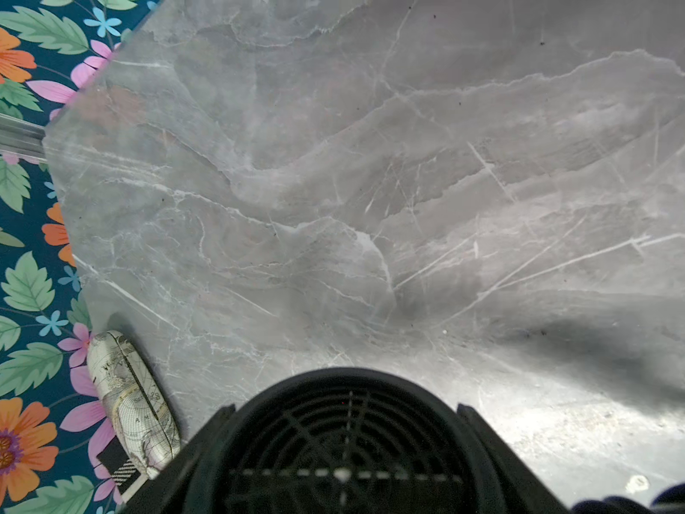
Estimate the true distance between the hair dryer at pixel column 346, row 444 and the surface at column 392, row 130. Best guess: 20.6 centimetres.
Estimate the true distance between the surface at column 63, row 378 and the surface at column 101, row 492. Best guess: 14.7 centimetres.
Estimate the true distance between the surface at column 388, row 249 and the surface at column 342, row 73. Best guess: 14.2 centimetres.
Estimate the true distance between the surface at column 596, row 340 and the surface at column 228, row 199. Best guess: 31.1 centimetres.
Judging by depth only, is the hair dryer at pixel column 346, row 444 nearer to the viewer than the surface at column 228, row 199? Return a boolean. true
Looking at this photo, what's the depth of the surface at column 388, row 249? Maybe 22.6 centimetres.
